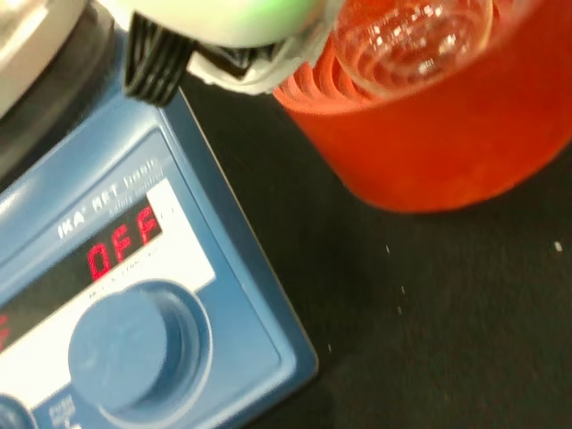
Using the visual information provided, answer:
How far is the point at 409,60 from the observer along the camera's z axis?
172mm

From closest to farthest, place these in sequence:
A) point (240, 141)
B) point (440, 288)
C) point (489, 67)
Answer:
point (489, 67), point (440, 288), point (240, 141)

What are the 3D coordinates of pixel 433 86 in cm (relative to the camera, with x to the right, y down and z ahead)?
(3.6, -3.2, 13.8)

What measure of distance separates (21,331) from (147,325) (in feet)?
0.193

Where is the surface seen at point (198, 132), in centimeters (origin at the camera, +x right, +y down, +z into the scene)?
(-3.4, -3.1, 20.6)

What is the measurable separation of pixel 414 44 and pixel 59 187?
12.7 cm

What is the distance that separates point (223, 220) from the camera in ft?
0.531

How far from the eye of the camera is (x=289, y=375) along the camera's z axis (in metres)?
0.140

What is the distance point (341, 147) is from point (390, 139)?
1.8 centimetres

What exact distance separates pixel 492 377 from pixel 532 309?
20 mm

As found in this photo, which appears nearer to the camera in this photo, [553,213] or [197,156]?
[553,213]

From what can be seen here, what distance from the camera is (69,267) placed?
0.578ft

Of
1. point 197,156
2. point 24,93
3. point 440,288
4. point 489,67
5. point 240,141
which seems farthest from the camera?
point 240,141

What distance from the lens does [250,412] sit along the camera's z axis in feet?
0.475

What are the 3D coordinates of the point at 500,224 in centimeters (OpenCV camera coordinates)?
(6.2, 0.3, 16.0)

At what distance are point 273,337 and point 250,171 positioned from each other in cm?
11.2

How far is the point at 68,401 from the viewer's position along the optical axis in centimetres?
15.9

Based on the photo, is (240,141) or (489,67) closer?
(489,67)

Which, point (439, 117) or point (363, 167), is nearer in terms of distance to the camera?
point (439, 117)

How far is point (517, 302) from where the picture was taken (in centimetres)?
14.4

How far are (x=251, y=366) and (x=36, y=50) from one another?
0.147 metres

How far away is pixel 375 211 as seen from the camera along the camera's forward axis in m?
0.188

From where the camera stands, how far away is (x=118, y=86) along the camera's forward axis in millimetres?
222
